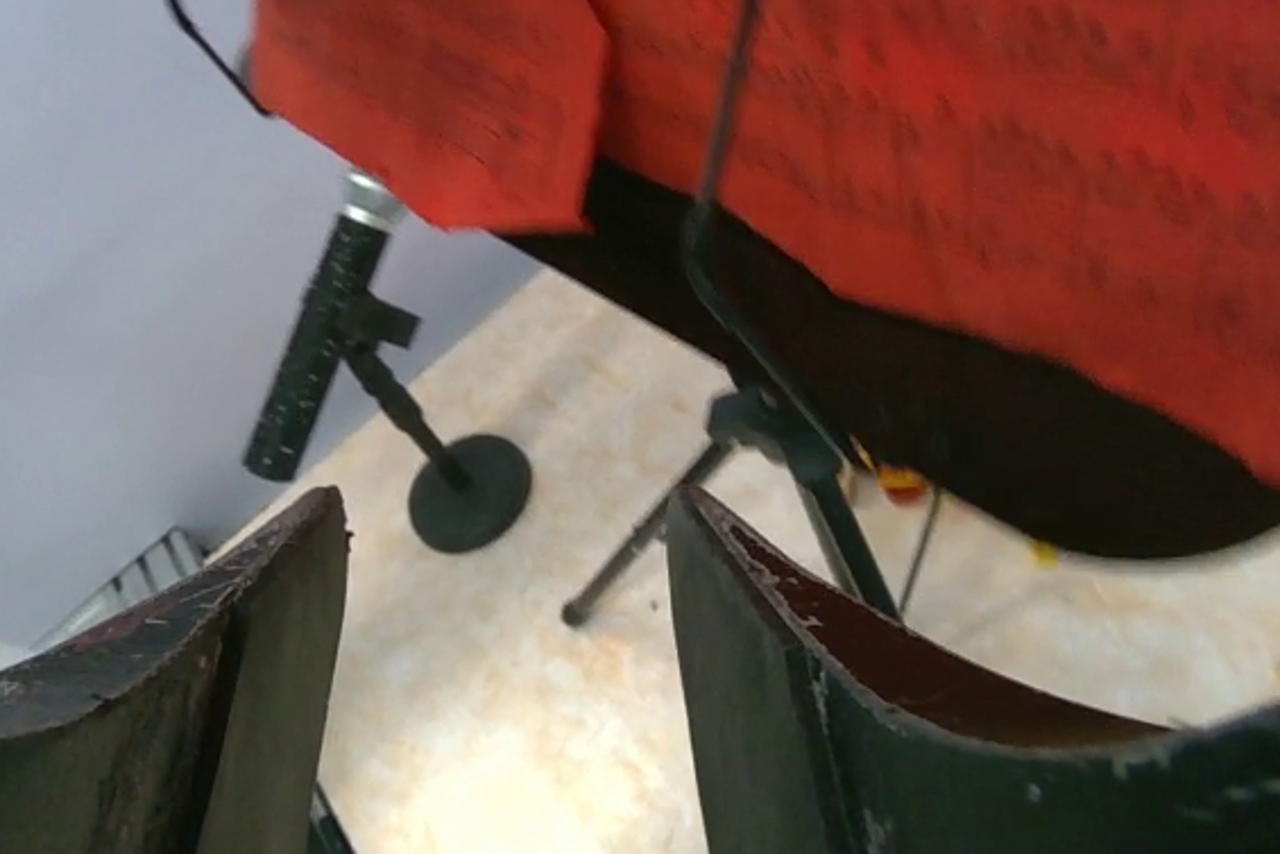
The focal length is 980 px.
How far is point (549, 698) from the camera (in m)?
0.68
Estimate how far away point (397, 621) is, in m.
0.77
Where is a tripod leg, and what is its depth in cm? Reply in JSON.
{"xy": [576, 610], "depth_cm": 70.0}
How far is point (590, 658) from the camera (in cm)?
68.4
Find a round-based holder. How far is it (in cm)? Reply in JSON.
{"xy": [470, 513], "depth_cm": 79.6}
